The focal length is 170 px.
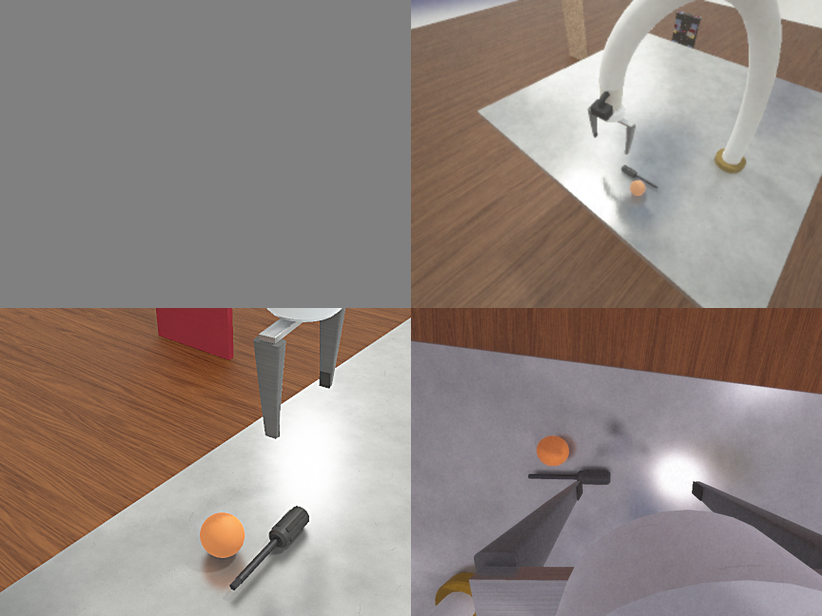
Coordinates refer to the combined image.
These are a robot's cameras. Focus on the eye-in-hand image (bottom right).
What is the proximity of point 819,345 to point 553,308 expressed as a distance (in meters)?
1.545

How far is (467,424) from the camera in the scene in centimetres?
24.9

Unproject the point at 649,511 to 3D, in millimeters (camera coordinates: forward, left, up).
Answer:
(278, -54, -81)

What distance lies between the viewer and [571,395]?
0.796 feet

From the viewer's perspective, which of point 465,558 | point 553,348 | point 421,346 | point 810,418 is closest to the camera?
point 421,346

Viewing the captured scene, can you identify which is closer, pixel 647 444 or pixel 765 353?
pixel 647 444

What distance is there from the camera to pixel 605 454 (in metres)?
0.259

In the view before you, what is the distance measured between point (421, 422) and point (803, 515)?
2.038 feet

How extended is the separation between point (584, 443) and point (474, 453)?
6.67 inches

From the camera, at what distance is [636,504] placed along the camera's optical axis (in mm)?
275

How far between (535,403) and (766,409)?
1.116ft

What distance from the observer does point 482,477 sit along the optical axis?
0.867 feet

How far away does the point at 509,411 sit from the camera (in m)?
0.246

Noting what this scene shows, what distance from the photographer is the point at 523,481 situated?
0.873 feet

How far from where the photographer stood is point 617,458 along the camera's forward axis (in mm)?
260

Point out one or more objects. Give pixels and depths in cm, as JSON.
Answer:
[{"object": "screwdriver", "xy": [581, 475], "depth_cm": 24.4}, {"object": "ball", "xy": [552, 450], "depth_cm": 21.6}]

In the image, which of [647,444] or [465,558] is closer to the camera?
[647,444]

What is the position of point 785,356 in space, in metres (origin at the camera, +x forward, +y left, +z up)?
(0.988, -0.995, 0.619)
